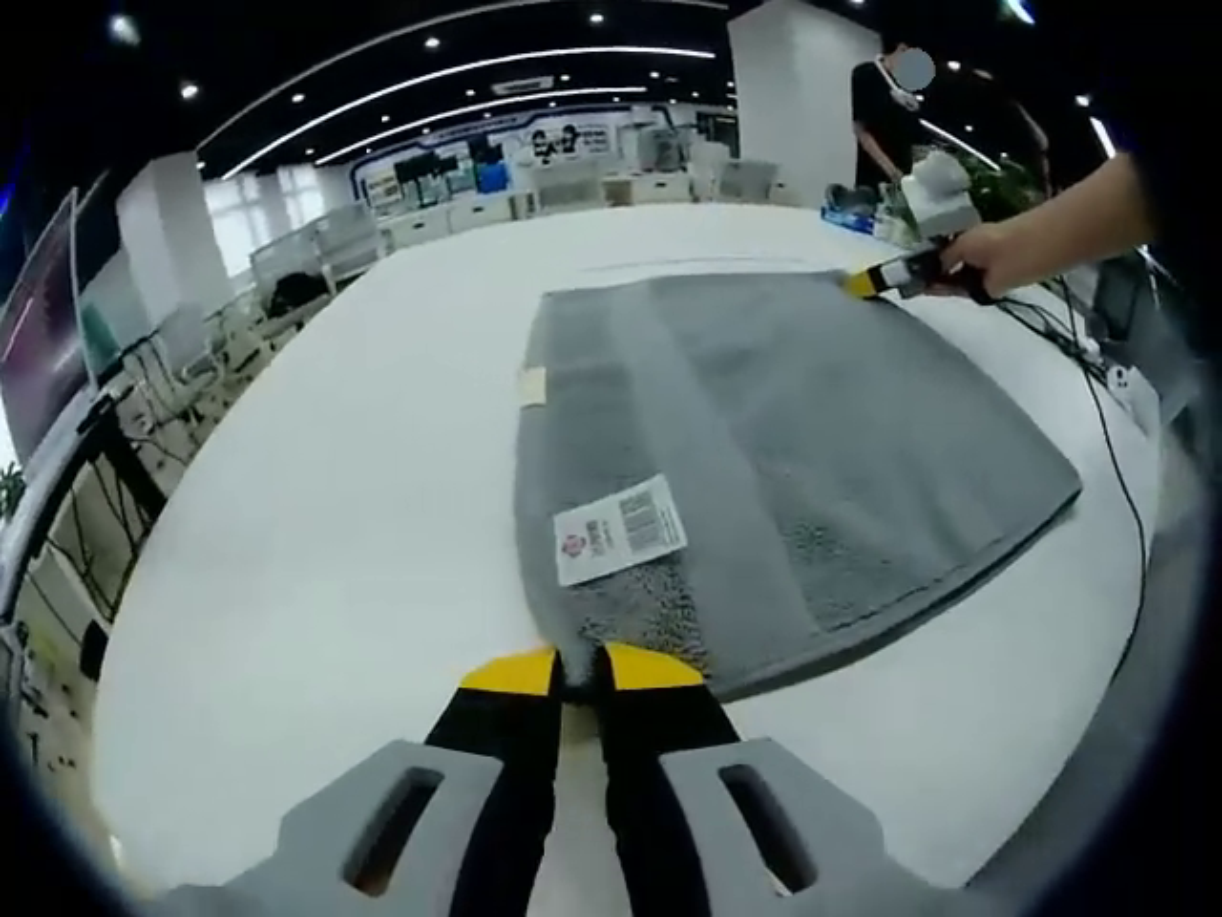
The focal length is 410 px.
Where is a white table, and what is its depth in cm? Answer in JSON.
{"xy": [323, 514], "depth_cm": 18.6}
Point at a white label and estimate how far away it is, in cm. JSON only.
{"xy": [621, 532], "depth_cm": 15.2}
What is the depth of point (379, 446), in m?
0.225
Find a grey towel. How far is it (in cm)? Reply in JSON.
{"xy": [764, 478], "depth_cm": 16.3}
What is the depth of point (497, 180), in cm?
263.8
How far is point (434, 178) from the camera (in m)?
4.210
